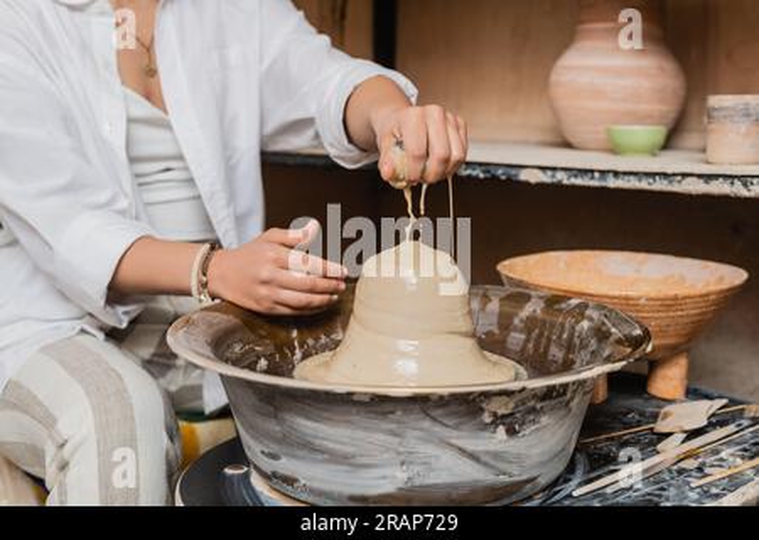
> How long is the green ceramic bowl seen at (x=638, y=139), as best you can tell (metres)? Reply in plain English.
From one end to the other, the green ceramic bowl seen at (x=638, y=139) is roughly 0.07 m.
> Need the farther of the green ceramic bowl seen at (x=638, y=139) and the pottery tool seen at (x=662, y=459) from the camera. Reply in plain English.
Depth comparison of the green ceramic bowl seen at (x=638, y=139) and the pottery tool seen at (x=662, y=459): the farther is the green ceramic bowl.
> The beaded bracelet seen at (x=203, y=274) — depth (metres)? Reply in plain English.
The distance from the camera to the beaded bracelet seen at (x=203, y=274) comes out to 1.44 m.
